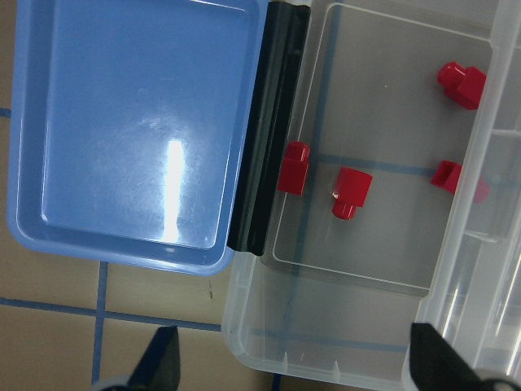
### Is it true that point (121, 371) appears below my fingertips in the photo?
yes

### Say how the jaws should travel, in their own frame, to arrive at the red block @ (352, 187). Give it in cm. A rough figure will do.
9 cm to the right, then 4 cm up, then 27 cm forward

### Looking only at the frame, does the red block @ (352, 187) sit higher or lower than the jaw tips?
higher

